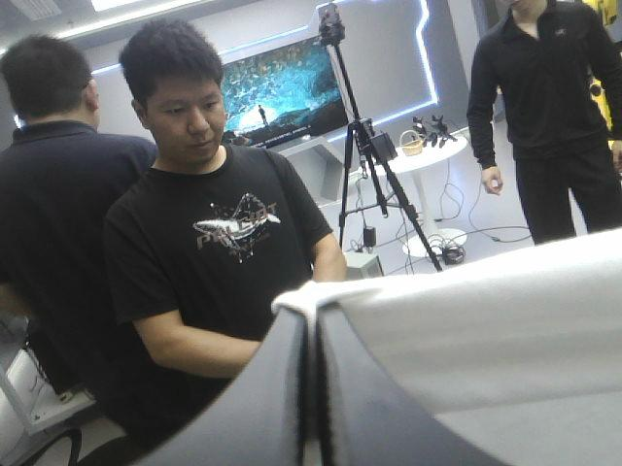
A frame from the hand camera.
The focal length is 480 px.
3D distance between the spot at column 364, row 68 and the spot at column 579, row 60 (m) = 2.84
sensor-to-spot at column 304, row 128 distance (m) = 3.84
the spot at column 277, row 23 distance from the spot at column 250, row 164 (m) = 3.29
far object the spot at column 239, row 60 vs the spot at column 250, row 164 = spot at column 239, row 60
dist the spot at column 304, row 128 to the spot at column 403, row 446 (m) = 3.84
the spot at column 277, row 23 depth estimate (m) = 3.88
